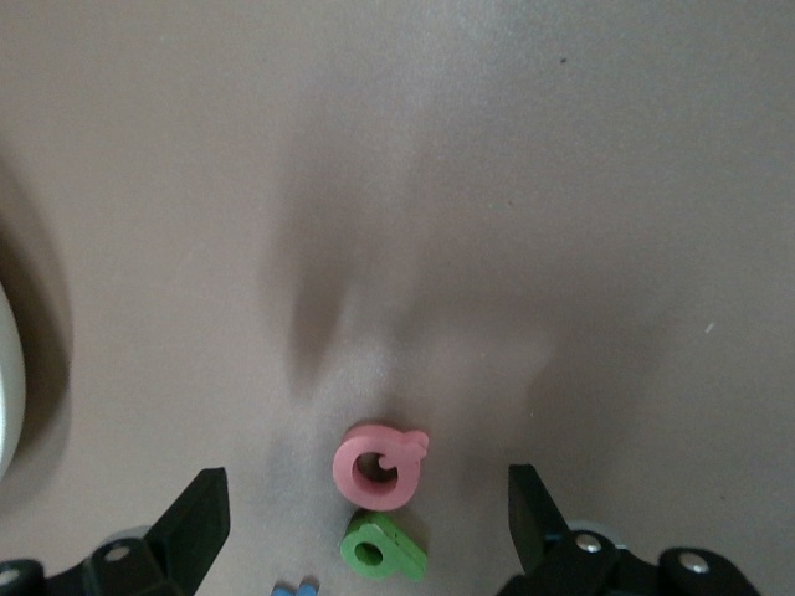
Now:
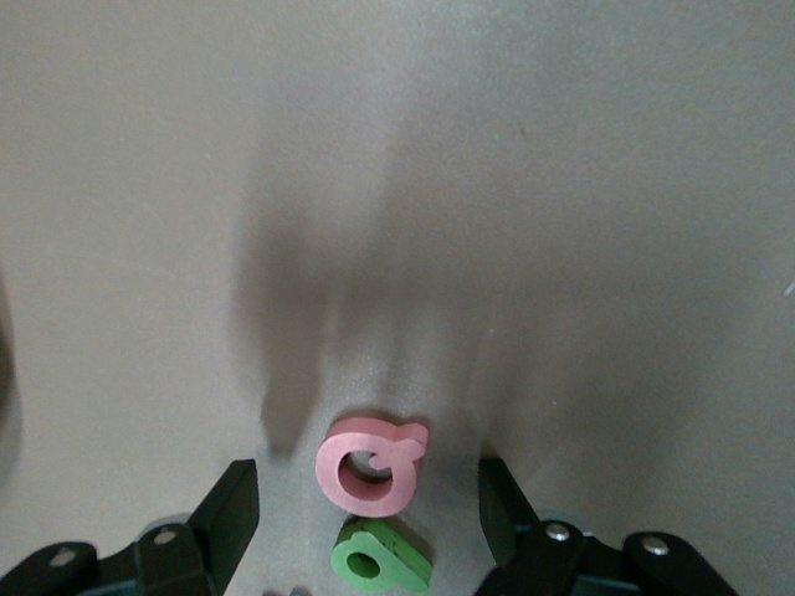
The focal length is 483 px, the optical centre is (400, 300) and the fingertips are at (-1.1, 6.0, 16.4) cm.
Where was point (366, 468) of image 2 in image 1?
[376, 467]
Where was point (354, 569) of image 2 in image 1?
[360, 557]
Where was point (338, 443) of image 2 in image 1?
[353, 446]
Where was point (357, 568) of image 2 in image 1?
[363, 556]
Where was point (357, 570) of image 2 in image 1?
[362, 559]
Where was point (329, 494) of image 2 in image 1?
[343, 490]
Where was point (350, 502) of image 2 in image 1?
[361, 497]
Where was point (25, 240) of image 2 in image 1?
[95, 269]
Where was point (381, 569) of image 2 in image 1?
[384, 557]
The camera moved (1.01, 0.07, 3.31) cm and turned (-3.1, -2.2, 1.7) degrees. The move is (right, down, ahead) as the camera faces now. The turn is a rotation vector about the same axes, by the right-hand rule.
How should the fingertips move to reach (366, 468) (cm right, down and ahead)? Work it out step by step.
In image 1: (376, 467)
Lens distortion: small
With the camera's turn undone = (376, 467) rotated by (3.1, 2.2, -1.7) degrees = (399, 438)
Shift in x = 399 − 366 = 33 px
Pixels from centre = 399 − 400 = -1 px
Depth = (focal length × move right − pixels from centre × move ahead) / shift = (483 × 1.01 − (-1) × 3.31) / 33 = (487.83 − (-3.31)) / 33 = 491.14 / 33 = 14.9 cm
Right of the camera = (x − centre x) × depth / focal length = (366 − 400) × 14.9 / 483 = -1.0 cm
Down from the camera = (y − centre y) × depth / focal length = (468 − 300) × 14.9 / 483 = 5.2 cm
From the fingertips = (right, down, depth) − fingertips = (-1.0, 5.2, 14.9) − (-1.1, 6.0, 16.4) = (0.1, -0.8, -1.5) cm
If I closed now, would that point be between the fingertips? yes
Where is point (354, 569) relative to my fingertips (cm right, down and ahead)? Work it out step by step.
In image 1: (360, 557)
Lens distortion: small
With the camera's turn undone = (360, 557) rotated by (3.1, 2.2, -1.7) degrees = (386, 525)
Shift in y = 525 − 569 = -44 px
Pixels from centre = 525 − 300 = 225 px
Depth = (focal length × move down − pixels from centre × move ahead) / shift = (483 × 0.07 − 225 × 3.31) / (-44) = (33.81 − 744.75) / (-44) = -710.94 / (-44) = 16.2 cm
Right of the camera = (x − centre x) × depth / focal length = (354 − 400) × 16.2 / 483 = -1.5 cm
Down from the camera = (y − centre y) × depth / focal length = (569 − 300) × 16.2 / 483 = 9.0 cm
From the fingertips = (right, down, depth) − fingertips = (-1.5, 9.0, 16.2) − (-1.1, 6.0, 16.4) = (-0.4, 3.0, -0.2) cm
If I closed now, would that point be between the fingertips? no
